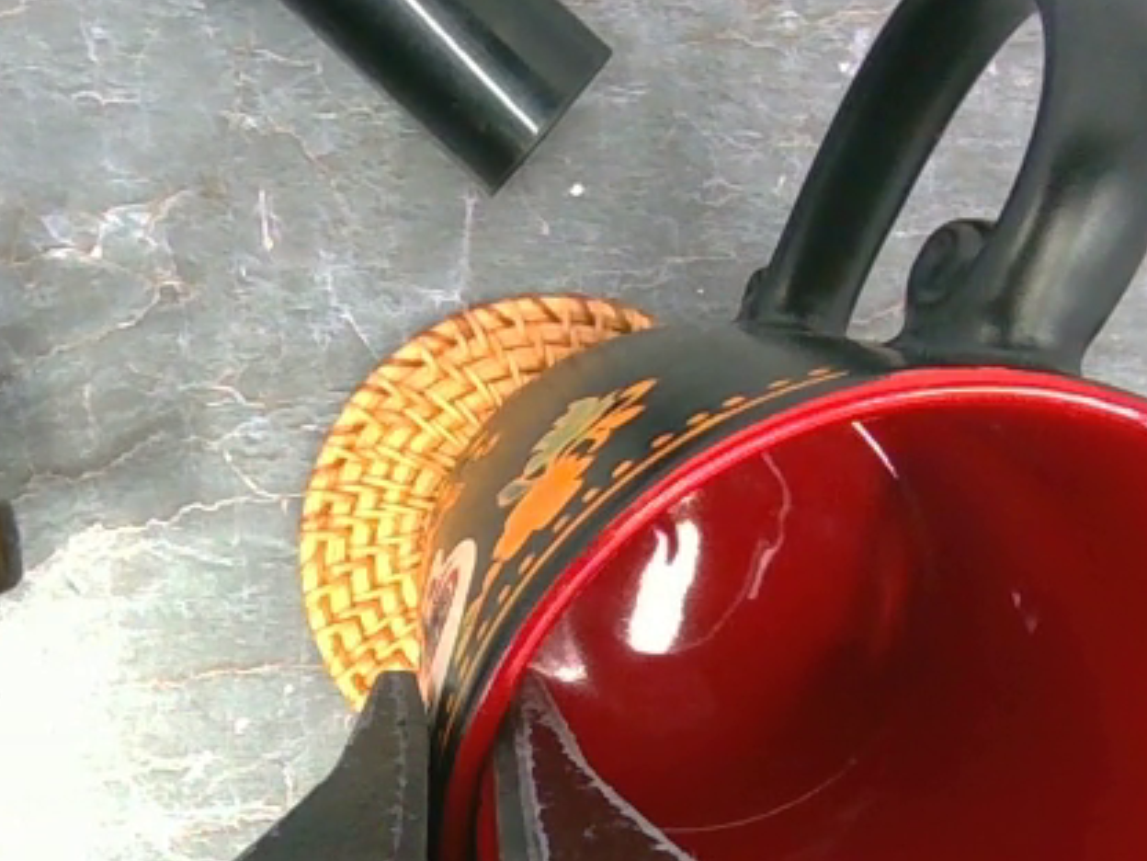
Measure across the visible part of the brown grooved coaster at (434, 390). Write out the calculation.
Physical size ≈ 8.5 cm
Edge pixels: (314, 631), (543, 297)
Apparent size = √((543 - 314)² + (631 - 297)²) = 405 px
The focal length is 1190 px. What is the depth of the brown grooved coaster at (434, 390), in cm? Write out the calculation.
Depth = focal length · physical size / apparent size = 1190 · 8.5 / 405 = 25.0 cm
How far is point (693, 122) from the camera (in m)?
0.253
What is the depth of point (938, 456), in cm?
17.2
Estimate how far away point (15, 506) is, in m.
0.247
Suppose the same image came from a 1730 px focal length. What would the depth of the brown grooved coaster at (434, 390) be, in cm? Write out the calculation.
Depth = focal length · physical size / apparent size = 1730 · 8.5 / 405 = 36.3 cm
